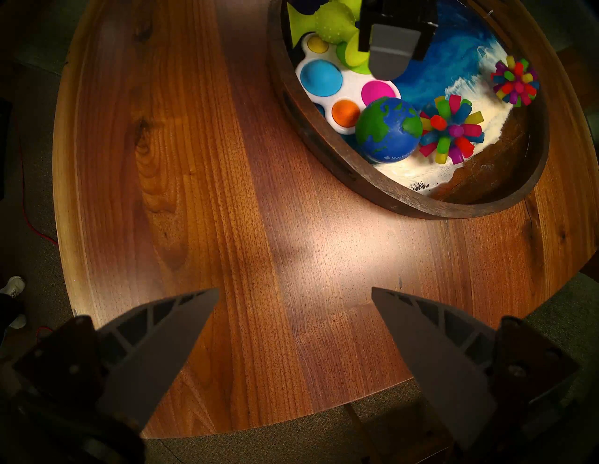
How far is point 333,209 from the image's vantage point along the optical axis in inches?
10.27

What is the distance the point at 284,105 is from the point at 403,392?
1.442 meters

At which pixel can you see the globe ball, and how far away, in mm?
(387, 129), 193 mm

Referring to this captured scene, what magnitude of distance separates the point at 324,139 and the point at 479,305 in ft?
0.993

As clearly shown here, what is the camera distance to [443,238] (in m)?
0.273

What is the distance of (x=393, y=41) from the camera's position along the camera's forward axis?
0.372ft

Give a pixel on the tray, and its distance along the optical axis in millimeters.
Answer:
(421, 208), 221 millimeters

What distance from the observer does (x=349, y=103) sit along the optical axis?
0.796 ft

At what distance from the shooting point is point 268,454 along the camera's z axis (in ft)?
3.295

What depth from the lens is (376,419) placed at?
3.499ft

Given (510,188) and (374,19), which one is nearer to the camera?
(374,19)

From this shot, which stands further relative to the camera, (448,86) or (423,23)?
(448,86)

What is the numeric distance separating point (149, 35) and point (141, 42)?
14 mm

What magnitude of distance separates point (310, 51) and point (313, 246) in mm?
225

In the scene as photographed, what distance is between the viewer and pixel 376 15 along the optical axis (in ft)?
0.325

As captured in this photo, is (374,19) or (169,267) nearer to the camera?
(374,19)

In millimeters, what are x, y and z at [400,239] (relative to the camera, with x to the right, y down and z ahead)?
(126, 11, 267)

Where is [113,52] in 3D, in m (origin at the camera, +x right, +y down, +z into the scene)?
(-0.250, -0.243, 0.238)

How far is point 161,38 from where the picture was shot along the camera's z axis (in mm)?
244
